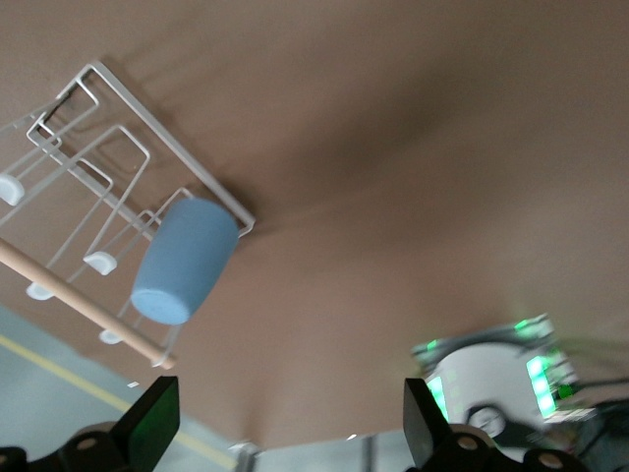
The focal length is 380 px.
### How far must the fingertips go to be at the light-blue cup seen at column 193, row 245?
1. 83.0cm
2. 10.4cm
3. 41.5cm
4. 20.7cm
4.

